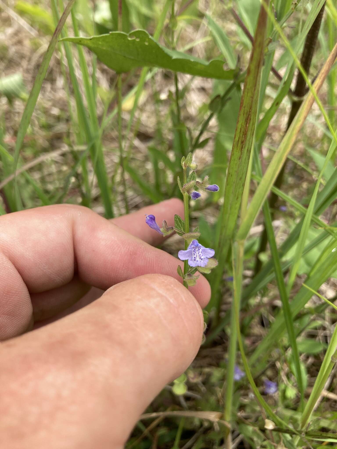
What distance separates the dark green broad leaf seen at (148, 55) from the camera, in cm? The camera is 24.0cm from the dark green broad leaf seen at (148, 55).
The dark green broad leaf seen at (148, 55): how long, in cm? I'd guess 8.7cm.
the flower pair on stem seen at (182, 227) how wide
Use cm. The flower pair on stem seen at (182, 227): about 2.0cm.
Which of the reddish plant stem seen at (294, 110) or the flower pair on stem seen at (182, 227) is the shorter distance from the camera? The flower pair on stem, it seems.
